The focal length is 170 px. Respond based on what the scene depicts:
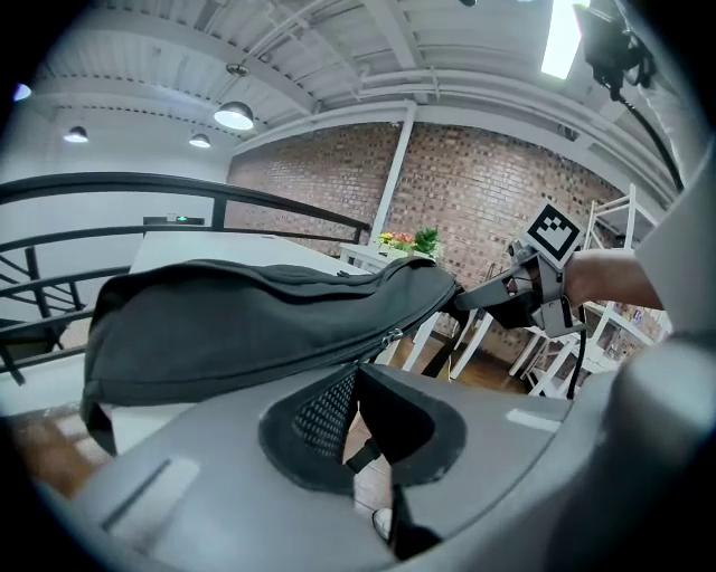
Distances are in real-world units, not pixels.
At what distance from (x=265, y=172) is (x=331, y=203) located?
2154 mm

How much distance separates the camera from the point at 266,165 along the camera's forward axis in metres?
2.926

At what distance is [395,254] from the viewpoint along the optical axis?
1023 mm

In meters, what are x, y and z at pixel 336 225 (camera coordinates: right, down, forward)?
(-0.302, -0.788, 2.232)

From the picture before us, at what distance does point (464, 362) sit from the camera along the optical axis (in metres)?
1.125

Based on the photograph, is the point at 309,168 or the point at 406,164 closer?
the point at 406,164

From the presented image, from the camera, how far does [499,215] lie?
1277 millimetres

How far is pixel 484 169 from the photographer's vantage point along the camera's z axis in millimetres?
1256

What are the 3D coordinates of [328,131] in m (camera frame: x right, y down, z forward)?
(-0.465, -2.361, 2.087)

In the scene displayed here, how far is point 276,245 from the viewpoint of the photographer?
0.633m

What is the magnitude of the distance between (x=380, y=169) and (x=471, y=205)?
1.113m

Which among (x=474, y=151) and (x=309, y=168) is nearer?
(x=474, y=151)

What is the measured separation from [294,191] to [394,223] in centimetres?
187.7

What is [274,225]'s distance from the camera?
294.0cm

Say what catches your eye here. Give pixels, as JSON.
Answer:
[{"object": "bag", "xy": [258, 317]}]

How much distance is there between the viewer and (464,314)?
0.233 m

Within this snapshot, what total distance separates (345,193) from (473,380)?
254.1cm

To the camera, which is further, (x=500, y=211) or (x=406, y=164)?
(x=406, y=164)
